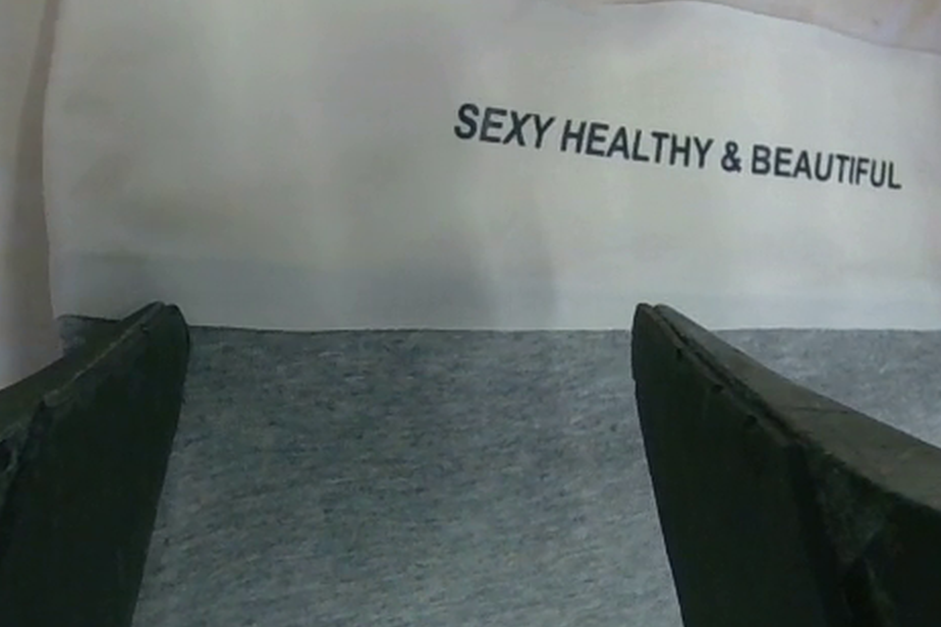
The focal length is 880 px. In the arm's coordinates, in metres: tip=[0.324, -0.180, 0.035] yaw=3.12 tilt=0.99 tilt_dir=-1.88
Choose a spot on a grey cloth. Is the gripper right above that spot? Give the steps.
Grey cloth: at (410, 550)
Where the gripper would land: (361, 323)
Gap right in the image ≈ 0.011 m
Gap up in the image ≈ -0.044 m
Image right, in the arm's axes = (cos(yaw), sin(yaw)) = (cos(3.12), sin(3.12)) = (-1.000, 0.022)
Image up, in the arm's axes = (-sin(yaw), cos(yaw)) = (-0.022, -1.000)
Move = gap right × image right + gap up × image up = 0.011 × (-1.000, 0.022) + (-0.044) × (-0.022, -1.000) = (-0.010, 0.044) m
Target = tip + move = (0.324, -0.180) + (-0.010, 0.044) = (0.314, -0.136) m
Distance to move = √((-0.010)² + 0.044²) = 0.045 m
Lined up (within 0.02 m)? 0.045 ≥ 0.02, so no
